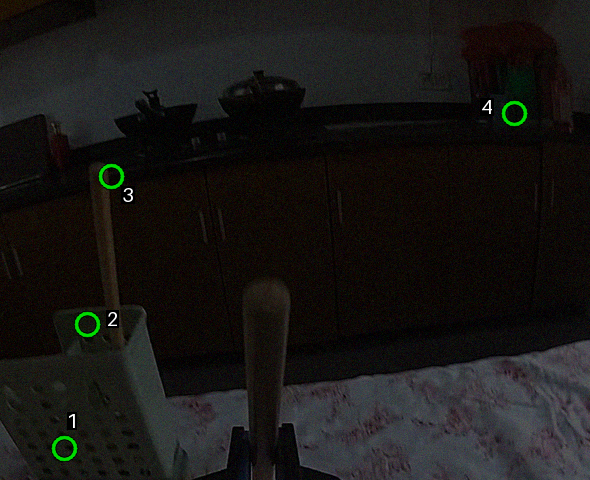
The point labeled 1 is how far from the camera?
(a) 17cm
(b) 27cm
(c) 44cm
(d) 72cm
(b)
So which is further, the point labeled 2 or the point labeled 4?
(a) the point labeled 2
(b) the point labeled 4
(b)
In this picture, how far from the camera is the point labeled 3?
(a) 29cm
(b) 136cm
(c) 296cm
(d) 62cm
(b)
